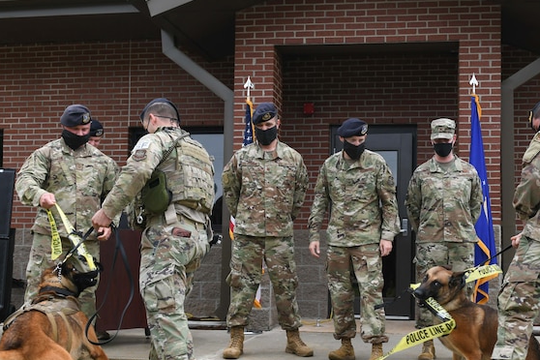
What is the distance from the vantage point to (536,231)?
407cm

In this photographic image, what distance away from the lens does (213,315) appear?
27.7ft

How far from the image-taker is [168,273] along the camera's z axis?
415 cm

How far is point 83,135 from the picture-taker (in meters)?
6.03

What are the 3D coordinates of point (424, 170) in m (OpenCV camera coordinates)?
(1.41, -0.08, 6.14)

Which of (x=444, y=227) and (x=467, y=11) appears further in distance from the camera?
(x=467, y=11)

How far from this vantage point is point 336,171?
5954 millimetres

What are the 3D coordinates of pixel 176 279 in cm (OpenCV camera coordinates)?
(-57, 61, 419)

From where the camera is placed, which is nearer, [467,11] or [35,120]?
[467,11]

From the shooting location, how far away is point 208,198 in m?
4.47

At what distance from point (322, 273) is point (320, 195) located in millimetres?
2479

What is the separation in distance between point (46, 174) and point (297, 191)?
2.19 meters

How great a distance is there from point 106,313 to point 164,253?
2.53 meters

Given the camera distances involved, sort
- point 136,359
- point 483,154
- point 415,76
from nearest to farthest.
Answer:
point 136,359 → point 483,154 → point 415,76

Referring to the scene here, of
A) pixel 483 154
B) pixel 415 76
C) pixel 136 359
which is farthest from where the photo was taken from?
pixel 415 76

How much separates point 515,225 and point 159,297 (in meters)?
4.62

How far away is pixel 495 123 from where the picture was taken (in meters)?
7.17

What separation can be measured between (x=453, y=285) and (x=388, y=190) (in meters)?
1.45

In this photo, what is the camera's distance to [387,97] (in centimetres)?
849

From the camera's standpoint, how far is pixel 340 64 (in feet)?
28.3

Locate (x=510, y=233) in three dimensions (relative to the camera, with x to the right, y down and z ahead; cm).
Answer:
(258, 58, 714)

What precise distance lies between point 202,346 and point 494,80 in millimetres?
4133

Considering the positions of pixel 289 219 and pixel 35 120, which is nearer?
pixel 289 219
